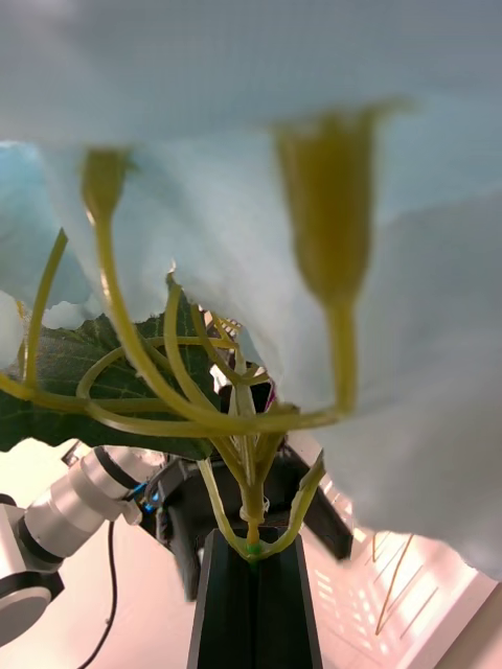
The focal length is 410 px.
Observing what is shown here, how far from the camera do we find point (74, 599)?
174.4 cm

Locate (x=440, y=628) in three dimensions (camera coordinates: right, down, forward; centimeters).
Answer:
(18.6, 28.0, 38.8)

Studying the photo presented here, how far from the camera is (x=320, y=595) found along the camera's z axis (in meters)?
0.524

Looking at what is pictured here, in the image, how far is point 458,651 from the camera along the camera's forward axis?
40.1cm

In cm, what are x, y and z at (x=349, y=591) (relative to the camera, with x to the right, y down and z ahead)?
(14.9, 36.6, 58.3)

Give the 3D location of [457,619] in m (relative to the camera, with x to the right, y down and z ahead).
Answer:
(0.202, 0.271, 0.388)

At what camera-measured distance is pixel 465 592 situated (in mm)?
388

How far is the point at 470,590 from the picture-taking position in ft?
1.271

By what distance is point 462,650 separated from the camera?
398 mm

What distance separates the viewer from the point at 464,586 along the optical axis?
15.37 inches

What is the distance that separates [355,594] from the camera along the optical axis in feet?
1.892

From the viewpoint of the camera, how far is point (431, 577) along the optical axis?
48.1cm
